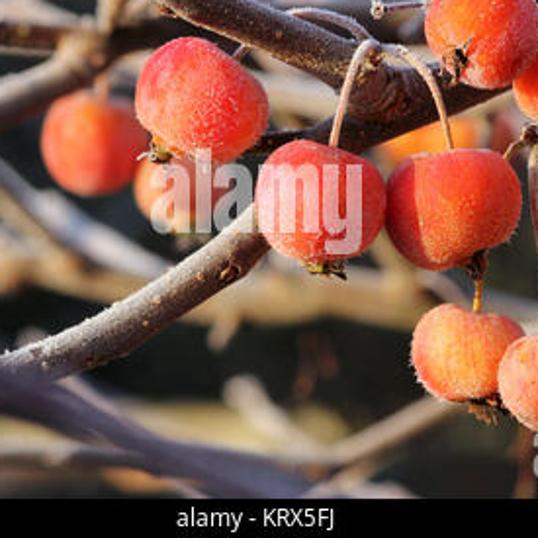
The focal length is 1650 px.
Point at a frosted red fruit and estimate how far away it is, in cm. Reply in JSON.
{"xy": [452, 206], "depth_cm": 28.3}
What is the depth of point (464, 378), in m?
0.302
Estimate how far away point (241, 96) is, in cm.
28.4
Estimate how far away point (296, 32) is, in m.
0.281
